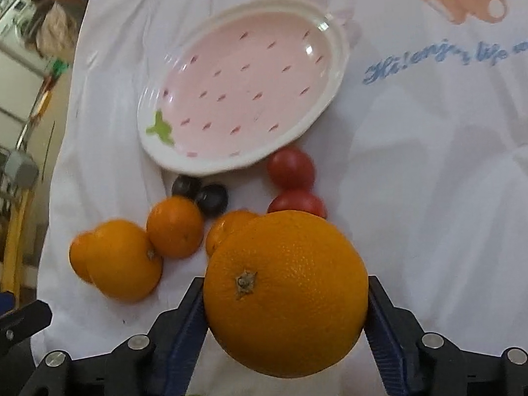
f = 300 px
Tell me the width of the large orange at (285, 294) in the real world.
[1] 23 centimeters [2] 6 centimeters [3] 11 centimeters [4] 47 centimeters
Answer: 2
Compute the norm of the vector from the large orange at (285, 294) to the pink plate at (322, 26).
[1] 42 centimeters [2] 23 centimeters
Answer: 2
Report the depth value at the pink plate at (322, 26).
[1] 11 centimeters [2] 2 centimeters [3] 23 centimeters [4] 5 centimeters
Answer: 3
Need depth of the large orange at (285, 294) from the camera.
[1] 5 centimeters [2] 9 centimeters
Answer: 2
